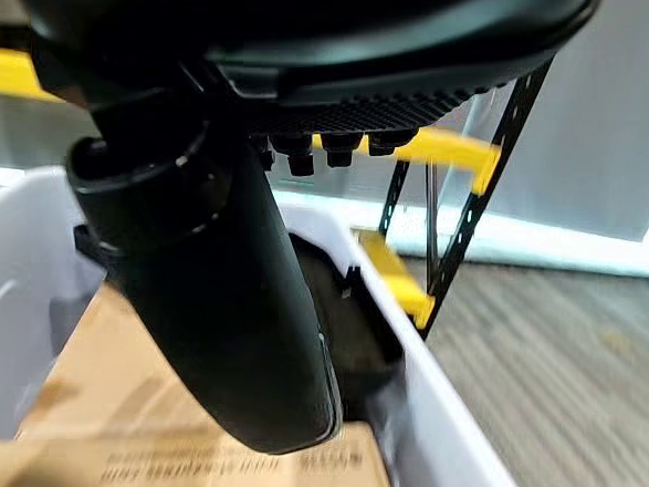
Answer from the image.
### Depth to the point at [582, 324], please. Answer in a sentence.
The depth is 125.8 cm.

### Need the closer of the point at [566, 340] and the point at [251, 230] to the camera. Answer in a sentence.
The point at [251, 230] is closer.

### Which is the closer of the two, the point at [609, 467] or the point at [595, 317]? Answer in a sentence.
It's the point at [609, 467].

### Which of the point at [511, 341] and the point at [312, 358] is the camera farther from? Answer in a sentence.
The point at [511, 341] is further away.

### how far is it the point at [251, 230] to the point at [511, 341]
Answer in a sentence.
I'd say 125.6 cm.

